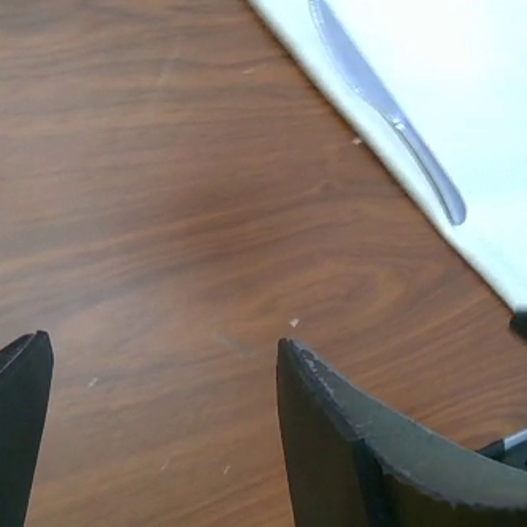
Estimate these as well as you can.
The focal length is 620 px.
From the tips of the fingers, how far is it to the knife at column 391, row 113 (cm)? No need to be exact. Spell it out.

Thirty-seven centimetres

